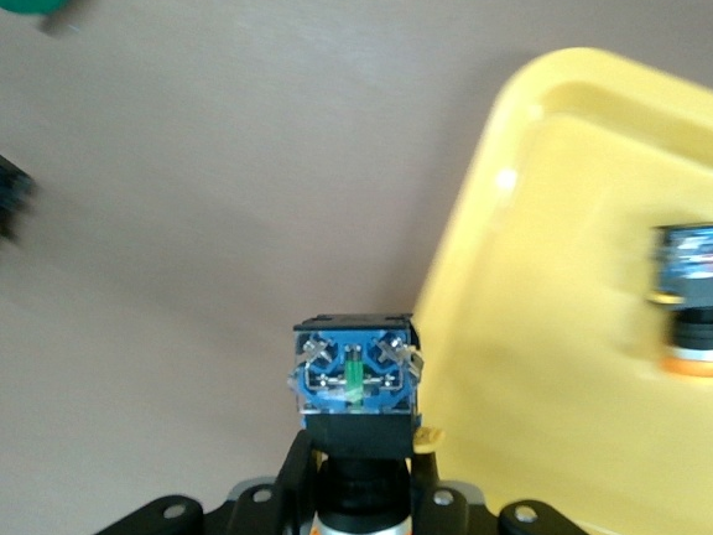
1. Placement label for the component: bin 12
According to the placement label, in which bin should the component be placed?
Bin 12
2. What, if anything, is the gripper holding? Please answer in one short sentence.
The gripper is holding a black component with a transparent blue housing.
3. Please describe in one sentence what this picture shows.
A black gripper holds a component with a clear blue housing above a pale grey surface, beside a yellow tray containing a similar component, with parts of other objects visible at the left.
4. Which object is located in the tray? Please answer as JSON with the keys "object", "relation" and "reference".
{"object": "blue and black component with an orange end", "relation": "in", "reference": "yellow tray"}
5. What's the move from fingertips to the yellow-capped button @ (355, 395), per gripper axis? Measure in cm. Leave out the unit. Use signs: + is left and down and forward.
(0.1, -3.4, -3.1)
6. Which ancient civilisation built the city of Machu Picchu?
Machu Picchu was built by the Inca civilisation.
